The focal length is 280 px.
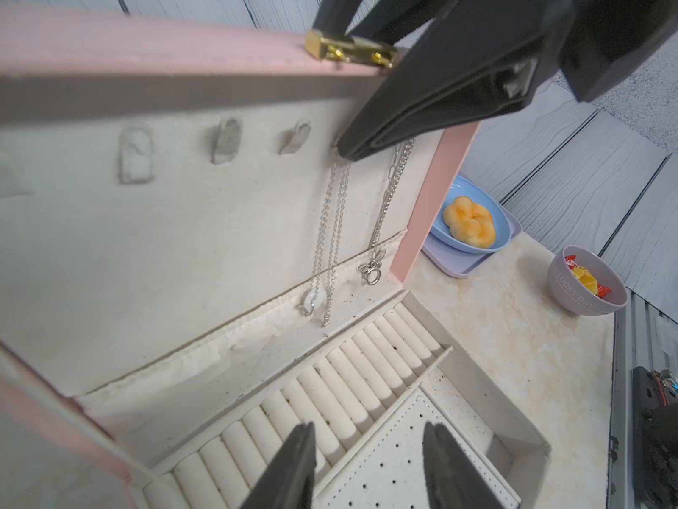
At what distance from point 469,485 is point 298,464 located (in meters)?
0.042

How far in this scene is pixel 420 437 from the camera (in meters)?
0.199

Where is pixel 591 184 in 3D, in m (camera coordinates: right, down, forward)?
(0.483, -0.125, 0.512)

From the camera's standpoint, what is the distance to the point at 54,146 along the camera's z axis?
0.071m

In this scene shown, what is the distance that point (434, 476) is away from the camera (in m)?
0.075

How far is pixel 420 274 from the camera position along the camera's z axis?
0.392 metres

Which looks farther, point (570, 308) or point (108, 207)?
point (570, 308)

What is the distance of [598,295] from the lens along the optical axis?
432mm

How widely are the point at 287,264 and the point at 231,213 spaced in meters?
0.051

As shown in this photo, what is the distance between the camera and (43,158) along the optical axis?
2.78 inches

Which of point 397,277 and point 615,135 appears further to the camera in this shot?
point 615,135

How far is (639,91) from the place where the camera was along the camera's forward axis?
431mm

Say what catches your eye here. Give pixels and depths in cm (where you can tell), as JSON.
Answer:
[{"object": "gold clasp", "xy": [349, 48], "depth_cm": 10.7}, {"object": "jewelry chain", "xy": [336, 230]}]

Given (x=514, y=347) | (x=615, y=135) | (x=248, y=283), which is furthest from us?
(x=615, y=135)

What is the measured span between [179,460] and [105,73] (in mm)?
175

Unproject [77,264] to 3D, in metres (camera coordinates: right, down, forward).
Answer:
(-0.074, 0.003, 0.088)

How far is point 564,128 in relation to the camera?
20.00 inches

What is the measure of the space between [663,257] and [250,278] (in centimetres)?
72.7
